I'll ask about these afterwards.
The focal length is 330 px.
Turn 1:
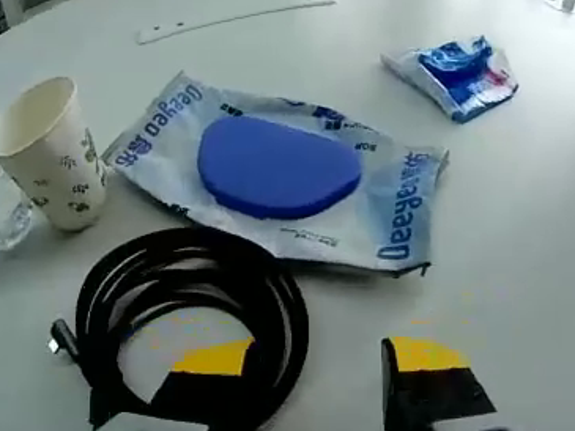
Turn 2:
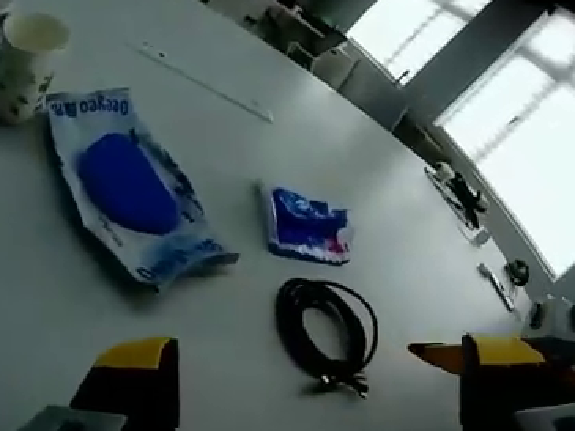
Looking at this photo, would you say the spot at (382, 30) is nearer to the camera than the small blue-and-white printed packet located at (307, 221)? no
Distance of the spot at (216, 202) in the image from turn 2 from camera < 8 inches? no
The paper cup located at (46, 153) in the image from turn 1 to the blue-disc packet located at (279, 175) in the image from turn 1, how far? approx. 5.3 inches
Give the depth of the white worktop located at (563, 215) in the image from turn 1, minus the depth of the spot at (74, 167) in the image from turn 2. -1.7 inches
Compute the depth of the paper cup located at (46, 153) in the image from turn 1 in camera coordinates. approx. 5.3 inches
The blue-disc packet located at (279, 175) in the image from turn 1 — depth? approx. 7.8 inches
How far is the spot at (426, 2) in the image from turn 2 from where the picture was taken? approx. 128.3 inches
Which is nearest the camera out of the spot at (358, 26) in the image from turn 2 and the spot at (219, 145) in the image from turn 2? the spot at (219, 145) in the image from turn 2
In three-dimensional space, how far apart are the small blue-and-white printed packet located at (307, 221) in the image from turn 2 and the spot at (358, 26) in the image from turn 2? approx. 186.6 inches
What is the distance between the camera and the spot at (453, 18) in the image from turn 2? approx. 114.2 inches
